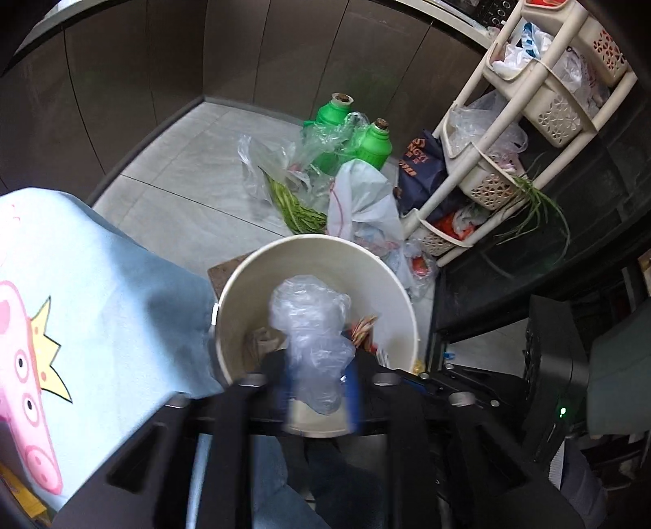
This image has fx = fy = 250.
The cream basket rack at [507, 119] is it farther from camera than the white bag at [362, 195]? no
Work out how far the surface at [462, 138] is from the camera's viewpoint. 51.5 centimeters
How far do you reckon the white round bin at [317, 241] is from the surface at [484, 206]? 55.9 centimeters
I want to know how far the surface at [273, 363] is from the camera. 9.6 centimeters
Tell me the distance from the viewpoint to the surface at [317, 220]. 77.4 centimeters
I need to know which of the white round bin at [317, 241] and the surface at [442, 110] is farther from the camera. the surface at [442, 110]
